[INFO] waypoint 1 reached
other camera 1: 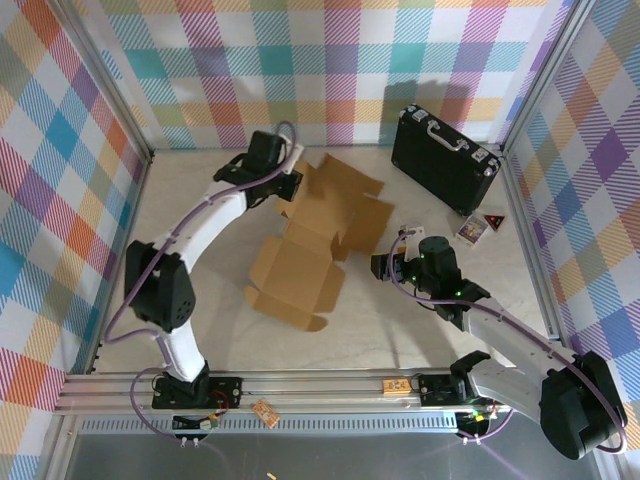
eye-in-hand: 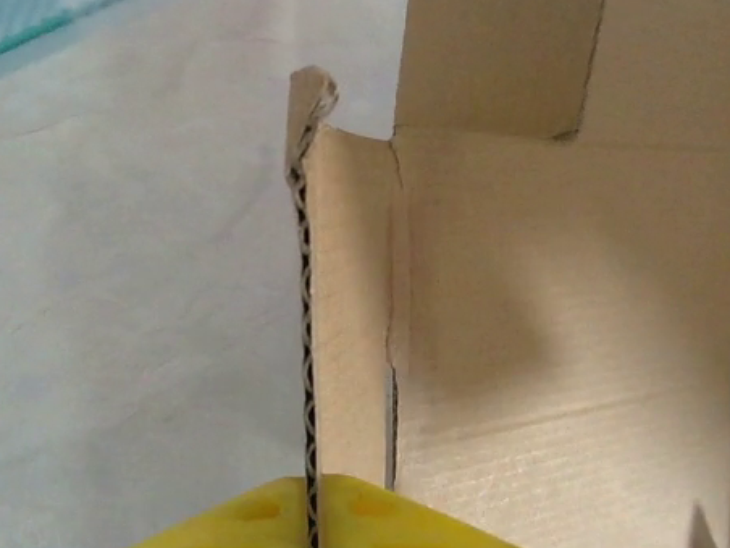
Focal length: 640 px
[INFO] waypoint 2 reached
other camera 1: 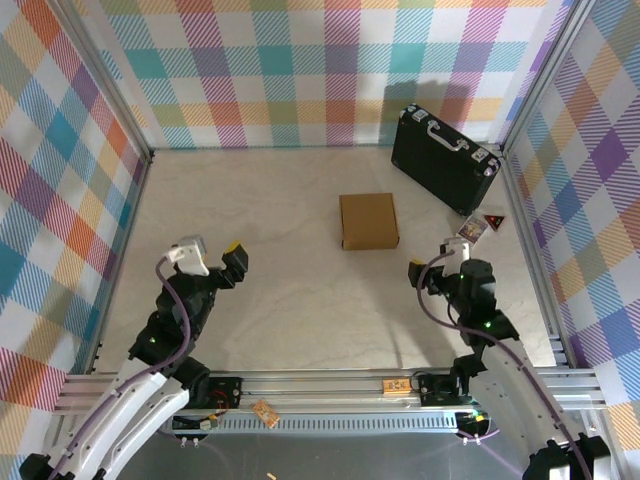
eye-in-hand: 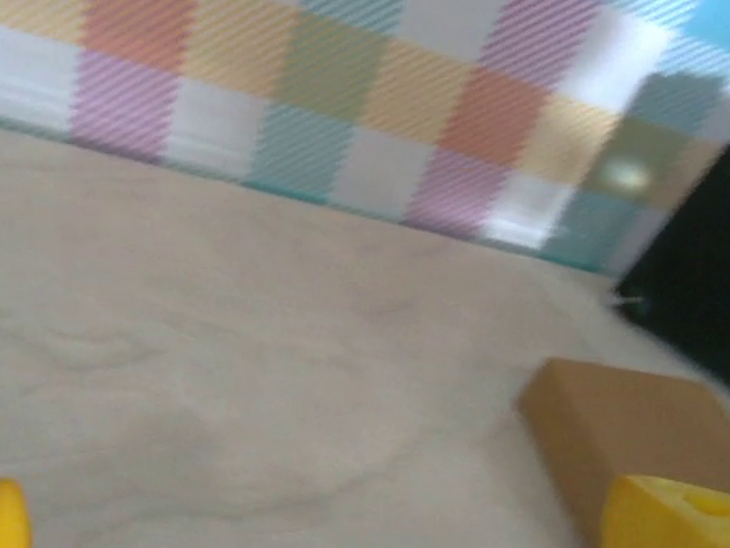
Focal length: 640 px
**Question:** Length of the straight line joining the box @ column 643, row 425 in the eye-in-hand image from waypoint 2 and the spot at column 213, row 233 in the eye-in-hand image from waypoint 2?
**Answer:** 35.5 cm

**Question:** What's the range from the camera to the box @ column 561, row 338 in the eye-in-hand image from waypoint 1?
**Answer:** 20.4 cm or so.

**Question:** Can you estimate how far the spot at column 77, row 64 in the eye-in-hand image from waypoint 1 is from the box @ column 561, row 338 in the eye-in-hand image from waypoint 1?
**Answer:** My estimate is 30.3 cm.

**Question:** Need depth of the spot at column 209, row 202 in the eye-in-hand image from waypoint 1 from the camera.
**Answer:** I'd say 32.3 cm.

